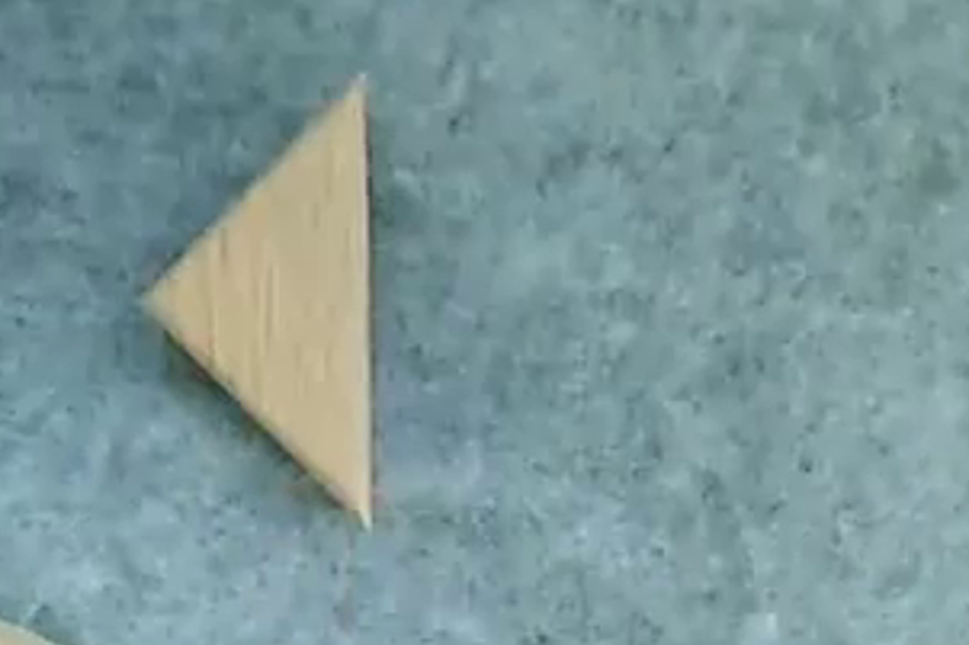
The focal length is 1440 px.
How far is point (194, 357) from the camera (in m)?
0.17
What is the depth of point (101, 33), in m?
0.16
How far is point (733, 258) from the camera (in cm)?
16.7
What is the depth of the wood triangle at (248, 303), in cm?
15.4
